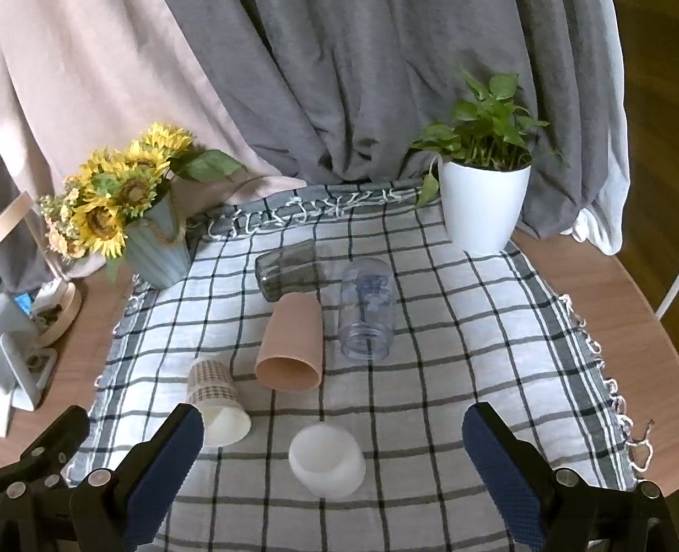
How far away does the plaid paper cup near [216, 401] sit from the point where this was shot? Report lengths in centimetres. Answer: 31.4 centimeters
depth of the white potted plant near [484, 191]
Report lengths in centimetres. Answer: 42.1 centimeters
Which is further off, the tan cup near [291, 346] or the short white cup near [325, 461]? Answer: The tan cup
